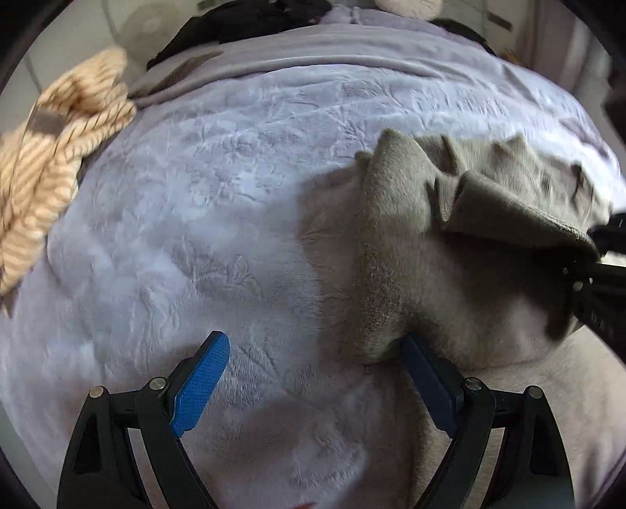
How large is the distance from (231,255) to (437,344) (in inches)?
5.14

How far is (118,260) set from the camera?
15.2 centimetres

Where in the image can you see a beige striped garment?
[51,156]

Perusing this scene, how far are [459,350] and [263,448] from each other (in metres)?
0.110

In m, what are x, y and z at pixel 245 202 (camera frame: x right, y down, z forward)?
(-0.051, -0.049, 0.170)

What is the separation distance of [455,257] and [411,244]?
0.095ft

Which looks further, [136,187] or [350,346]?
[136,187]

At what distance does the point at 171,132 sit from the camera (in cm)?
22.7

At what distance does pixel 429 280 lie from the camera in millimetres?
108

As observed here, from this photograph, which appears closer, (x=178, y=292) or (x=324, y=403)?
(x=324, y=403)

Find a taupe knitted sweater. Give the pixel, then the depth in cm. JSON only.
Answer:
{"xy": [395, 243], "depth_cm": 11.2}

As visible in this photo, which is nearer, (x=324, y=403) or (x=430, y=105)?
(x=324, y=403)

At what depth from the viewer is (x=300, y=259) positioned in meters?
0.144

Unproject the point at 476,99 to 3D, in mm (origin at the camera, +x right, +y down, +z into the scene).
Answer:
(211, -219, 202)

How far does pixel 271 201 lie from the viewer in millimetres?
170

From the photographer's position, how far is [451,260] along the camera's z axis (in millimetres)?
114

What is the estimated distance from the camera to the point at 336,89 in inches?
8.72

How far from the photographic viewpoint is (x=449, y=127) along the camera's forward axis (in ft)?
0.590

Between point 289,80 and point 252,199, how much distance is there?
0.709 feet
